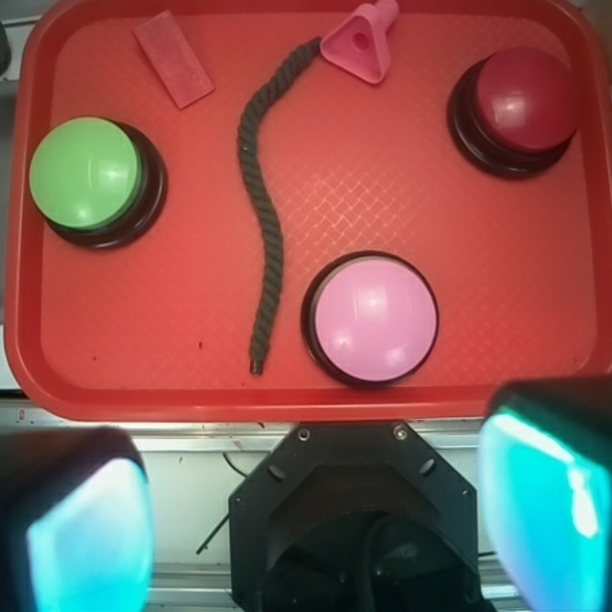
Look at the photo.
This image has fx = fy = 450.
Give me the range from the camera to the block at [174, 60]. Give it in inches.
11.9 inches

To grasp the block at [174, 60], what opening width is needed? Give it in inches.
1.2 inches

